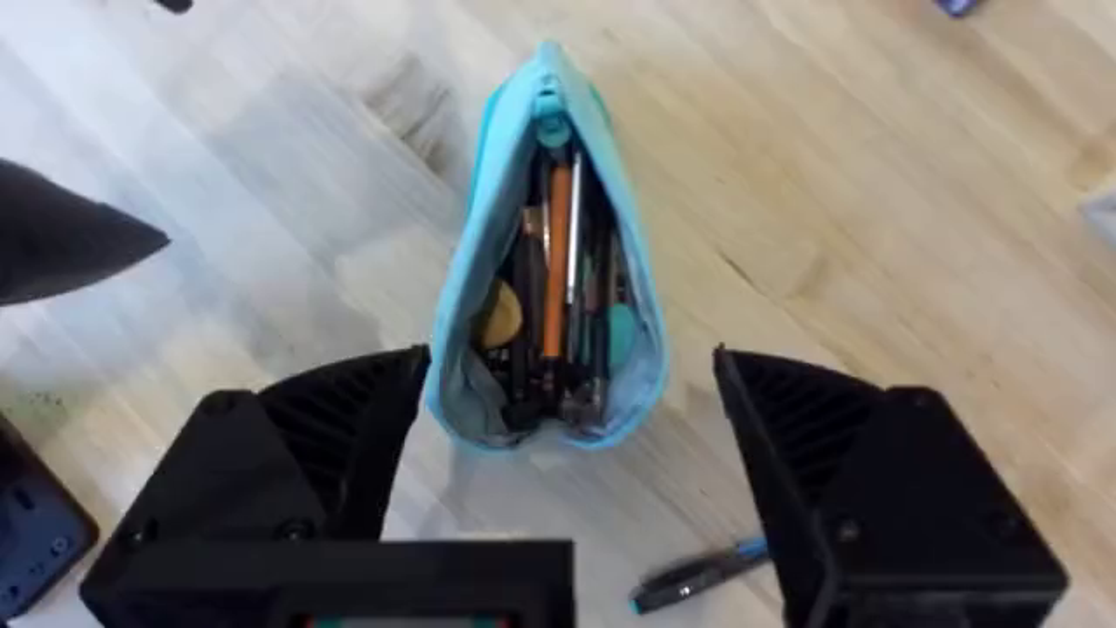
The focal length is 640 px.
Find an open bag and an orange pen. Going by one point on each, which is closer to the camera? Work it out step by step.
Open bag: at (457, 323), depth ~ 30.8 cm
Orange pen: at (558, 262), depth ~ 35.7 cm
Comparison: 30.8 < 35.7
Closer: open bag
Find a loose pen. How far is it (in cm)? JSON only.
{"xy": [698, 573], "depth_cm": 36.4}
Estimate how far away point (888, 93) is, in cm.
41.5
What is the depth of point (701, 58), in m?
0.419
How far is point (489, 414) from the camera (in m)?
0.335
